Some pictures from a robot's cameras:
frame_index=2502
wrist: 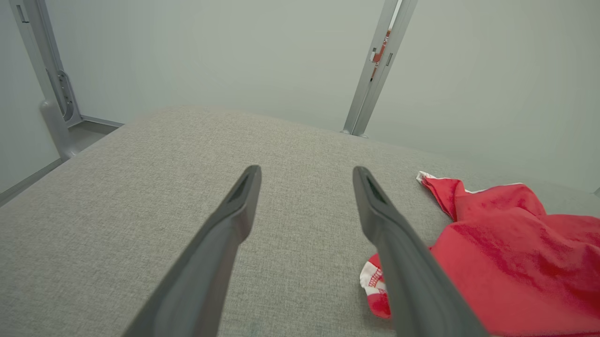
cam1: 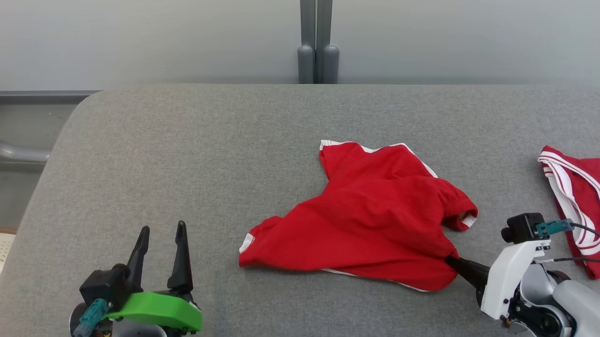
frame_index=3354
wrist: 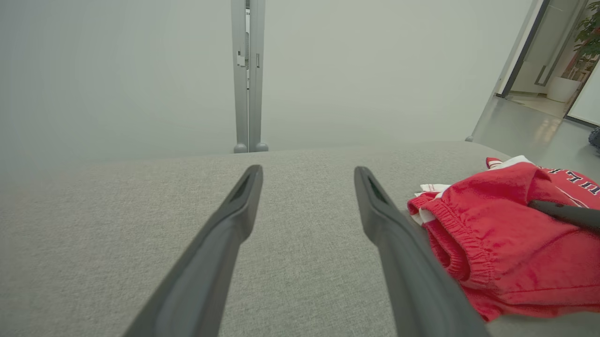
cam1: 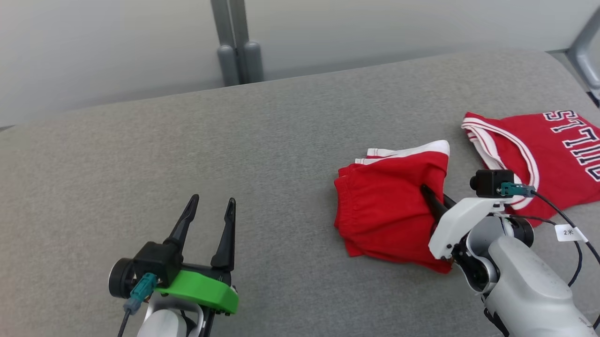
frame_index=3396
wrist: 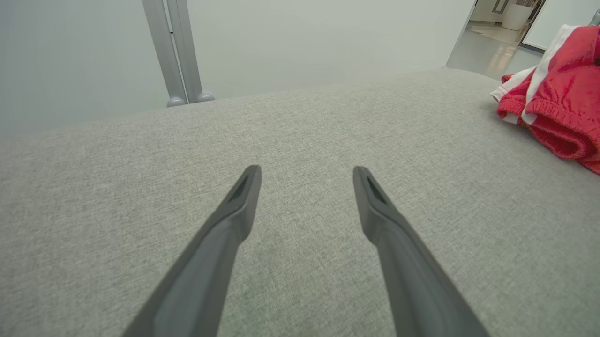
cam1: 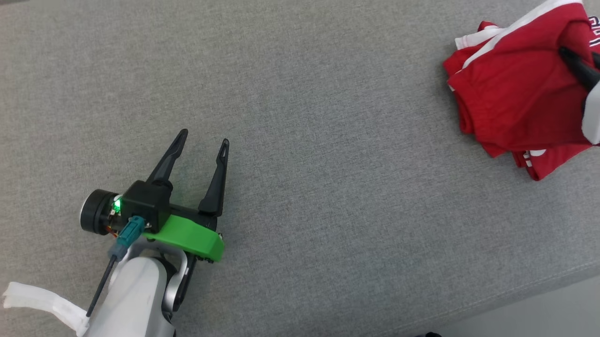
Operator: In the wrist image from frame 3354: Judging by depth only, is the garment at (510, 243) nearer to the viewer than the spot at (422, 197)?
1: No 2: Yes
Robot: 2
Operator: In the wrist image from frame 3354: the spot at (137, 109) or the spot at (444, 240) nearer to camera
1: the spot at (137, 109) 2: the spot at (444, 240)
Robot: 2
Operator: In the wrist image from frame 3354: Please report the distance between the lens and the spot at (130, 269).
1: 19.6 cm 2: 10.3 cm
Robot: 1
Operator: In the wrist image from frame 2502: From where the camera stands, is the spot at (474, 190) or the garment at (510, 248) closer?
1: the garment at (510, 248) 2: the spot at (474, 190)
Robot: 1
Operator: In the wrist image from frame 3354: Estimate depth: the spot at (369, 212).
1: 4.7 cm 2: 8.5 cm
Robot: 2
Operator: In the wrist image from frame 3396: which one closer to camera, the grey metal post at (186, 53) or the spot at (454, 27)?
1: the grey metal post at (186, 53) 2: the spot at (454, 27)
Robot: 1
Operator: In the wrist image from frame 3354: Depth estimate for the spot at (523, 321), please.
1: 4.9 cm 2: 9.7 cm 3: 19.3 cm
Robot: 3
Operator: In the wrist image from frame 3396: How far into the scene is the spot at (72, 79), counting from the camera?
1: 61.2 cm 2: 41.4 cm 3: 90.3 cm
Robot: 2
